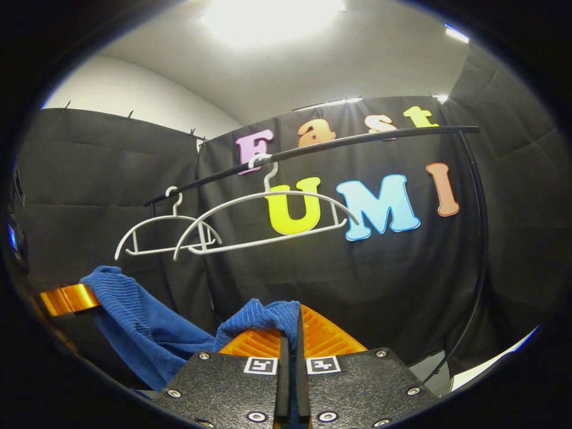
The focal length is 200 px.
the point at (385, 236) z-depth:
75.1 centimeters
lens-to-point at (305, 136) distance:
102.0 centimeters
the point at (418, 190) camera depth:
73.5 centimeters
farther from camera (the point at (279, 143) vs the point at (320, 267)):
the point at (279, 143)
measured distance the point at (305, 136) to the point at (320, 267):
80.8 centimeters
the point at (343, 229) depth (from camera):
81.9 centimeters
point-to-point distance the point at (363, 283)–the point at (385, 236):
25.4 centimeters
